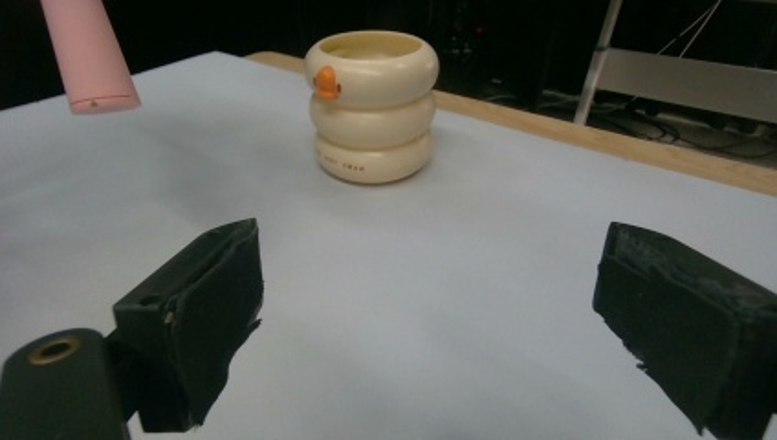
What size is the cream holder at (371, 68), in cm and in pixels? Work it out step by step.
Actual span: about 12.8 cm
Edge pixels: (371, 32), (371, 182)
Span in the image = 182 - 32 = 150 px
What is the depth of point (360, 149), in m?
0.306
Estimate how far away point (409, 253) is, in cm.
26.4
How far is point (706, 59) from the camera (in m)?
1.551
